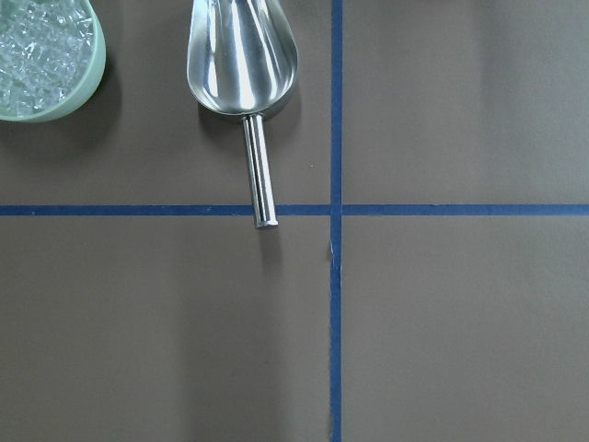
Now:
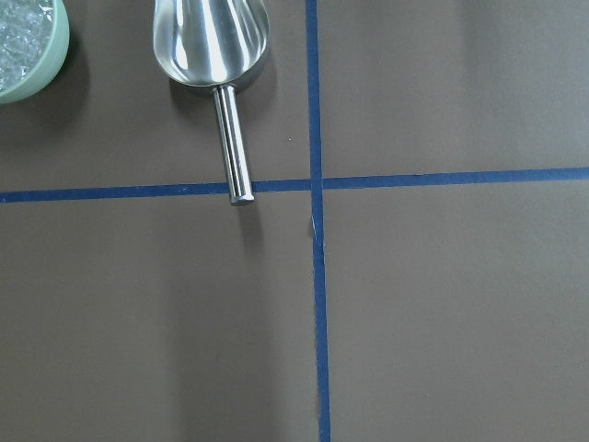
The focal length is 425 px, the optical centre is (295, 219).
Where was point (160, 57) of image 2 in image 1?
[193, 85]
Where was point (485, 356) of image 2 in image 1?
[494, 384]
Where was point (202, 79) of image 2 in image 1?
[231, 107]
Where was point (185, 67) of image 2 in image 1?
[216, 94]
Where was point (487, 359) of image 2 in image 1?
[496, 387]
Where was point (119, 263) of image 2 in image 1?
[142, 279]
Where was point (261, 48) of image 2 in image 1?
[289, 80]
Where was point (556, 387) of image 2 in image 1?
[562, 417]
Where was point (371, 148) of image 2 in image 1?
[390, 178]
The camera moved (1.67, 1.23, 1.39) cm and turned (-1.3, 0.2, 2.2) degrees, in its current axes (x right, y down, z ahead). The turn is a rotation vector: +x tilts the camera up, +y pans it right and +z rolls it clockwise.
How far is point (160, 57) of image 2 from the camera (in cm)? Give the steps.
Match in image 1: (193, 85)
Lens distortion: small
Corrected for the turn = (193, 85) rotated by (1.3, -0.2, -2.2) degrees = (185, 78)
Shift in x = 185 − 160 = 25 px
Pixels from centre = 185 − 295 = -110 px
Depth = (focal length × move right − pixels from centre × move ahead) / shift = (425 × 1.67 − (-110) × 1.39) / 25 = (709.75 − (-152.9)) / 25 = 862.65 / 25 = 34.5 cm
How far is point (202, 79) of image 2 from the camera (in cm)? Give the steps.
Match in image 1: (231, 107)
Lens distortion: small
Corrected for the turn = (231, 107) rotated by (1.3, -0.2, -2.2) degrees = (225, 99)
Shift in x = 225 − 202 = 23 px
Pixels from centre = 225 − 295 = -70 px
Depth = (focal length × move right − pixels from centre × move ahead) / shift = (425 × 1.67 − (-70) × 1.39) / 23 = (709.75 − (-97.3)) / 23 = 807.05 / 23 = 35.1 cm
